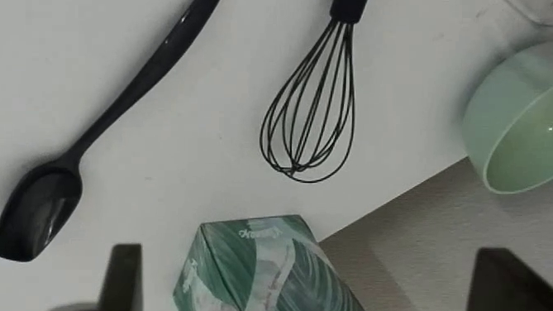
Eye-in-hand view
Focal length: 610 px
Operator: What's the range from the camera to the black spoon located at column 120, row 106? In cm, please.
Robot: Roughly 40.5 cm from the viewpoint.
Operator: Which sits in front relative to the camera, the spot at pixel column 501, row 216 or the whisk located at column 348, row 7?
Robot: It's the whisk located at column 348, row 7.
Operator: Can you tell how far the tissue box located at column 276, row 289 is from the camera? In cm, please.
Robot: 52.1 cm from the camera.
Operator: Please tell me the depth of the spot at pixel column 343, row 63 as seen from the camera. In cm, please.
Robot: It's roughly 48.6 cm from the lens.
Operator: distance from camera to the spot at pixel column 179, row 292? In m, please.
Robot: Its depth is about 0.598 m.
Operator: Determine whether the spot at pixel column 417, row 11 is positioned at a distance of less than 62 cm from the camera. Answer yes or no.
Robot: yes
